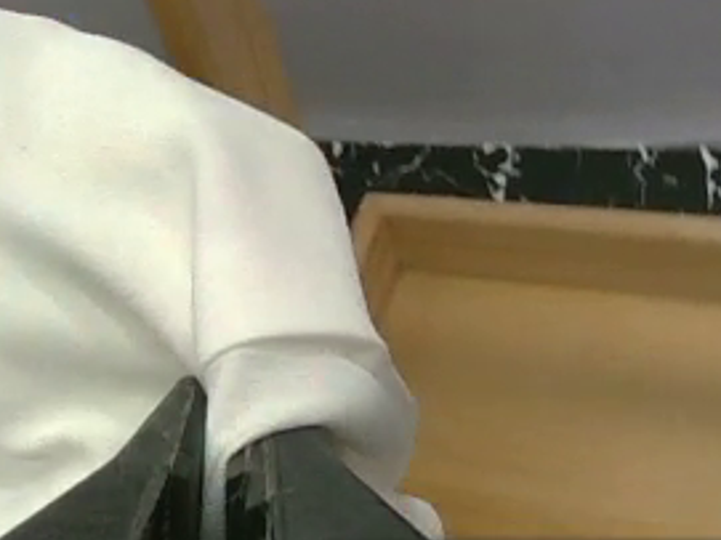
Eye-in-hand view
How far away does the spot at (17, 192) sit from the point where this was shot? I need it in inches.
Around 6.8 in.
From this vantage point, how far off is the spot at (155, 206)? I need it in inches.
Close to 6.4 in.
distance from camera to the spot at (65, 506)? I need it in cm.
9.2 cm, roughly.
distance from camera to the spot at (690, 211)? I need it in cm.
58.7 cm.
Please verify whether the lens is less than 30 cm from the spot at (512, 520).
No.
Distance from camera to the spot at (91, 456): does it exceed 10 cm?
Yes.
